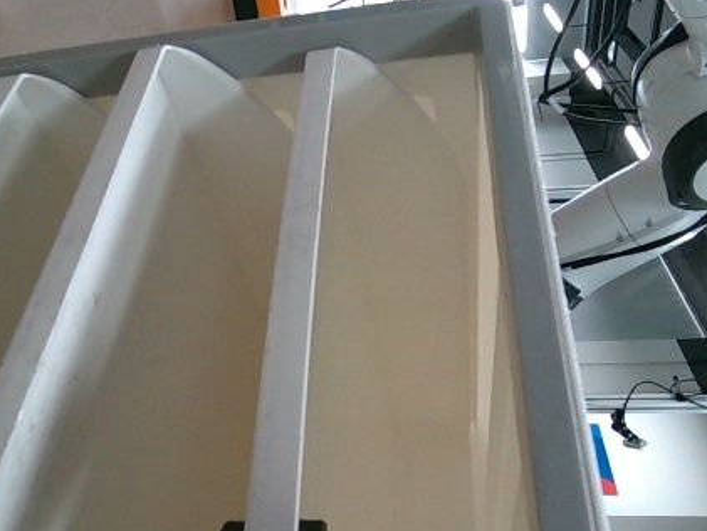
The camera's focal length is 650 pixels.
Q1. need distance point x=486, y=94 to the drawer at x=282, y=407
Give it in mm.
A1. 130

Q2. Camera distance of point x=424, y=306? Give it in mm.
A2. 287

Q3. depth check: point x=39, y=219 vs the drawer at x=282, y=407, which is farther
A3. point x=39, y=219

